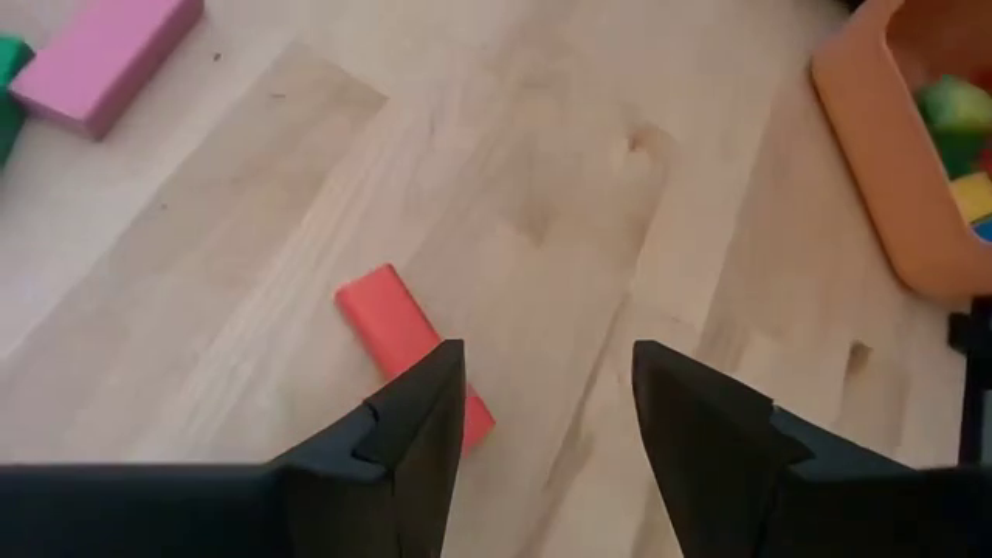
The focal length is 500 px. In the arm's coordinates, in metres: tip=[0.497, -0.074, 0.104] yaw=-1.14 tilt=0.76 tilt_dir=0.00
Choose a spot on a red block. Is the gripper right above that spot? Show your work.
Red block: pixel (405, 337)
Where the gripper would land: (431, 408)
Gap right in the image: about -0.015 m
Gap up in the image: about 0.025 m
Image right, in the arm's axes = (cos(yaw), sin(yaw)) = (cos(-1.14), sin(-1.14)) = (0.418, -0.909)
Image up, in the arm's axes = (-sin(yaw), cos(yaw)) = (0.909, 0.418)
Move = gap right * image right + gap up * image up = -0.015 * (0.418, -0.909) + 0.025 * (0.909, 0.418) = (0.016, 0.024) m
New position = tip + move = (0.497, -0.074) + (0.016, 0.024) = (0.513, -0.050) m
Distance to move = sqrt(0.016^2 + 0.024^2) = 0.029 m
Lined up (within 0.02 m)? 0.029 >= 0.02, so no
